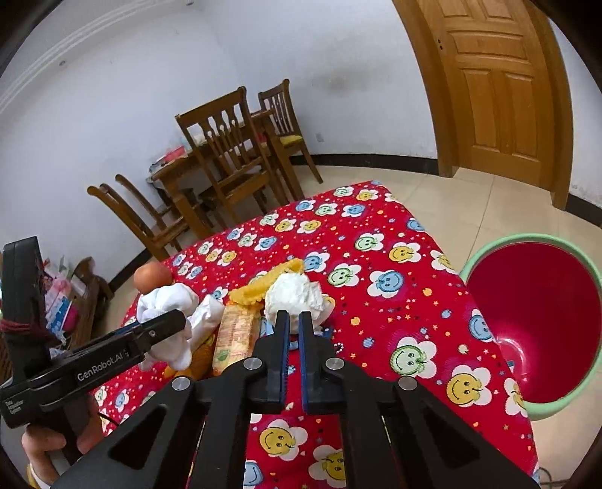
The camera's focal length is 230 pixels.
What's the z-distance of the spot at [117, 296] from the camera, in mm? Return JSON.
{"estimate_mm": 1894}

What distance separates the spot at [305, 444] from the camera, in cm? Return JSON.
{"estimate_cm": 13.2}

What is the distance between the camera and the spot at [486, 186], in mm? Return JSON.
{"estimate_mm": 1068}

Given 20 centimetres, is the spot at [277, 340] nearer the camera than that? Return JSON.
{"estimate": true}

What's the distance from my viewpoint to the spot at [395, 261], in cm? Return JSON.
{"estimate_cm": 23.7}

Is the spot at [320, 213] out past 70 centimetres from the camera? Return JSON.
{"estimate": false}

